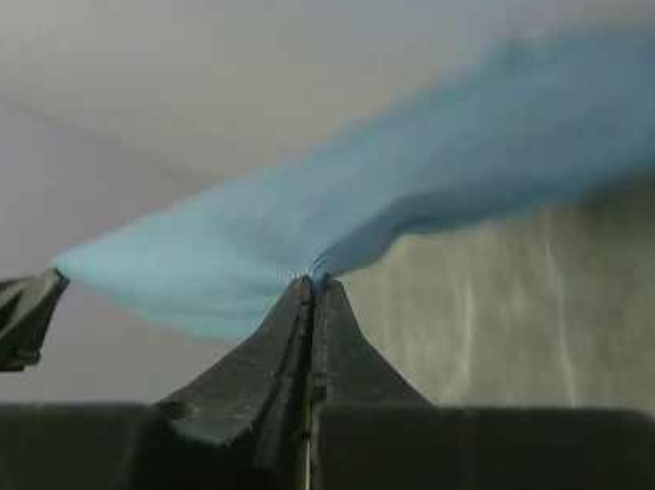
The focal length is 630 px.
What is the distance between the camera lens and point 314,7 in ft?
1.89

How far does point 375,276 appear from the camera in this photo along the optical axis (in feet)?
2.61

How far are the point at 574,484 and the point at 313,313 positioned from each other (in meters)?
0.09

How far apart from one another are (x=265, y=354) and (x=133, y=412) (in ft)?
0.21

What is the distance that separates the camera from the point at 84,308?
934 mm

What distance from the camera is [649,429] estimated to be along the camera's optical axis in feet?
0.11

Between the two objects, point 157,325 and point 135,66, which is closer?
point 135,66

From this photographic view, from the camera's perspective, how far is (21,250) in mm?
896

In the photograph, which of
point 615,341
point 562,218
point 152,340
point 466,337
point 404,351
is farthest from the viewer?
point 152,340

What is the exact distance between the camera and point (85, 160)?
3.166 feet

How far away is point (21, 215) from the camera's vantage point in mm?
902

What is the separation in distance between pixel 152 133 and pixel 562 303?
61.9 cm

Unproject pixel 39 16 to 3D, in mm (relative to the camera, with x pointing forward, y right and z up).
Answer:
(690, -321, 254)

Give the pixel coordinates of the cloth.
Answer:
(455,178)

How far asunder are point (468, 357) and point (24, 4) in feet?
1.97

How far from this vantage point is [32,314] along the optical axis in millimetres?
501

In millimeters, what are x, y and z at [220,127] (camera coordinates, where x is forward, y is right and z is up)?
(847, -145, 159)

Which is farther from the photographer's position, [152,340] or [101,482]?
[152,340]
